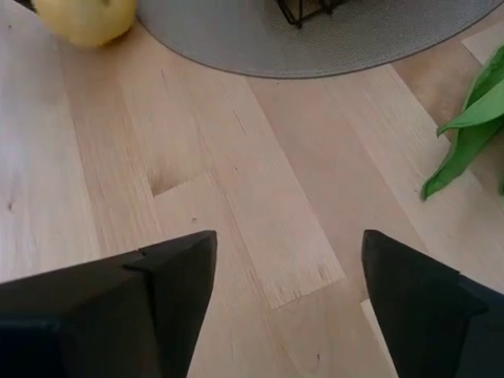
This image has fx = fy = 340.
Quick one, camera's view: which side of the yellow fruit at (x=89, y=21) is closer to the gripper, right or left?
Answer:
Right
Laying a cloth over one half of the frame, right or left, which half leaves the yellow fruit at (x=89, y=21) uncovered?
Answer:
Right
